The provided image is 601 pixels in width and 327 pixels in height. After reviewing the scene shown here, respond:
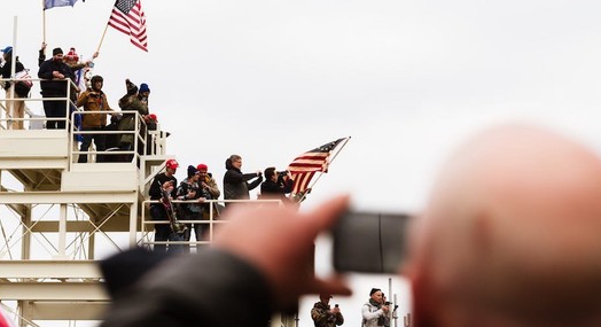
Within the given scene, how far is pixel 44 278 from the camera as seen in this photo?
23.8 m

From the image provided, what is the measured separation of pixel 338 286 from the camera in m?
1.29

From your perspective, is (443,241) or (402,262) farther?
(402,262)

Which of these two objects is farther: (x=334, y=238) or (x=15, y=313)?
(x=15, y=313)

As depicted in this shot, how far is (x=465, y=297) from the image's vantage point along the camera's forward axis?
3.48 ft

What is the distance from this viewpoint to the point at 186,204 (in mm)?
24681

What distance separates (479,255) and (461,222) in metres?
0.03

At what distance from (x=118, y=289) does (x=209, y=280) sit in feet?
0.54

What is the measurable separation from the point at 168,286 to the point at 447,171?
269 millimetres

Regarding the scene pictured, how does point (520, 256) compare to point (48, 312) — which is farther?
point (48, 312)

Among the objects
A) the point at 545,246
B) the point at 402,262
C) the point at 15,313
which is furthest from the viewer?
the point at 15,313

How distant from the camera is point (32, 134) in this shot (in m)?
24.9

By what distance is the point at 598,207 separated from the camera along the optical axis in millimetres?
1045

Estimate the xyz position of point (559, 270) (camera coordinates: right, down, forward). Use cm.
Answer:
(19, 8, 103)

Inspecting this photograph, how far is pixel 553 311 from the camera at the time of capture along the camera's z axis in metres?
1.03

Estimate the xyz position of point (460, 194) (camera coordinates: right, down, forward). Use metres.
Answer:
(0.13, 0.02, 1.06)

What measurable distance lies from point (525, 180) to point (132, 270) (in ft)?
1.45

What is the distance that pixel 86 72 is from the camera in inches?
1044

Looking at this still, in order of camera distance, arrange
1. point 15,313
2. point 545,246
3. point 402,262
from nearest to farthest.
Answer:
1. point 545,246
2. point 402,262
3. point 15,313

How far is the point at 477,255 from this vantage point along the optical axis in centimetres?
105

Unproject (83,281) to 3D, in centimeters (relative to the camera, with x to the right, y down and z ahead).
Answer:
(-387, 210, 2394)

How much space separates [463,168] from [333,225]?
9.2 inches

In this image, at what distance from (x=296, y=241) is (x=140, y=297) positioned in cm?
15
